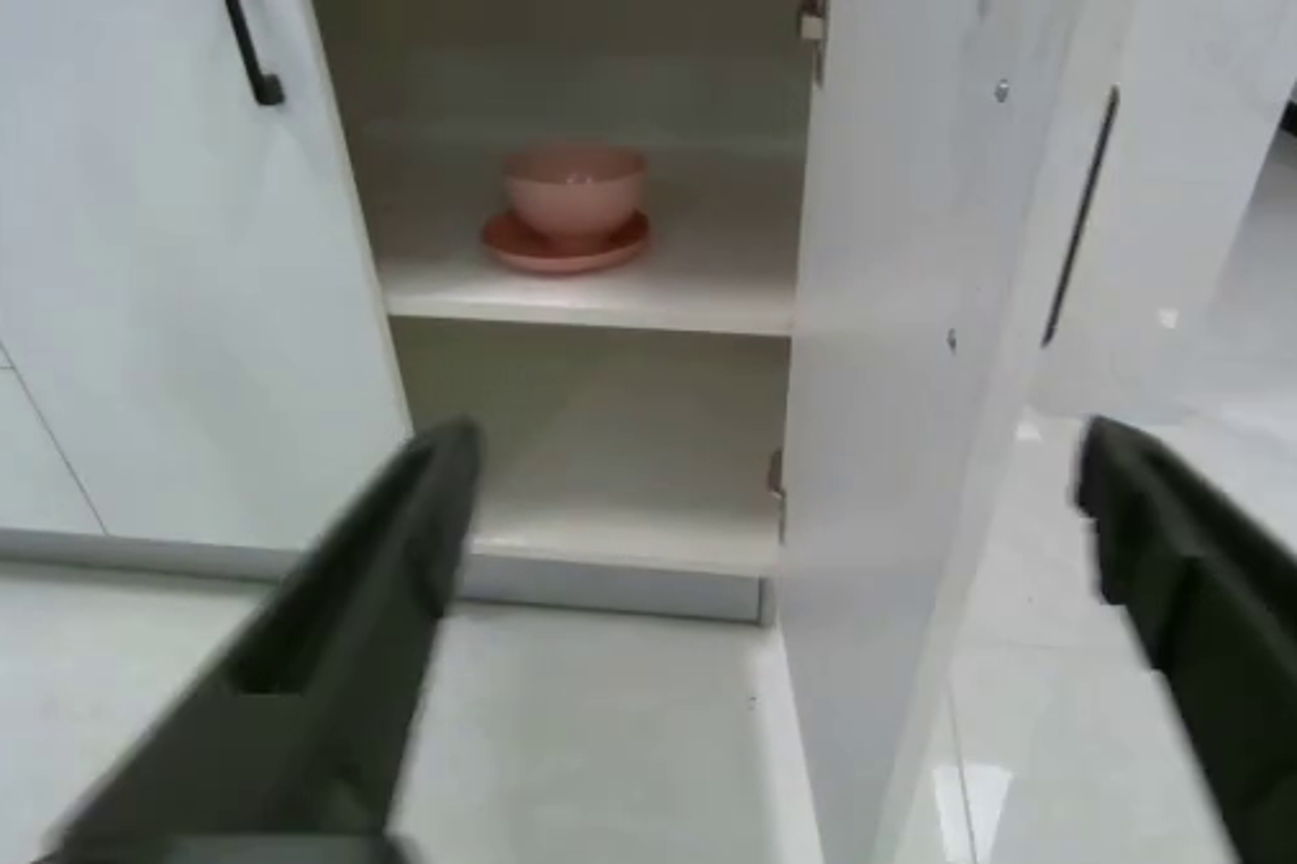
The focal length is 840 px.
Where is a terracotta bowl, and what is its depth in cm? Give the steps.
Pixel: (572, 183)
Edges: (508, 198), (639, 198)
Size in pixels = 639 − 508 = 131 px
Real size ≈ 12.2 cm
Depth = focal length × real size / size in pixels = 840 × 12.2 / 131 = 78.2 cm
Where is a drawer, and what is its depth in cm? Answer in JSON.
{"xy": [3, 483], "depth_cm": 92.6}
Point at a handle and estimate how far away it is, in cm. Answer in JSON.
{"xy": [265, 85], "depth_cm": 60.0}
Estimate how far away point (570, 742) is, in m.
0.840
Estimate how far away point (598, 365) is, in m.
1.102
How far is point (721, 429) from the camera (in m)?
1.012
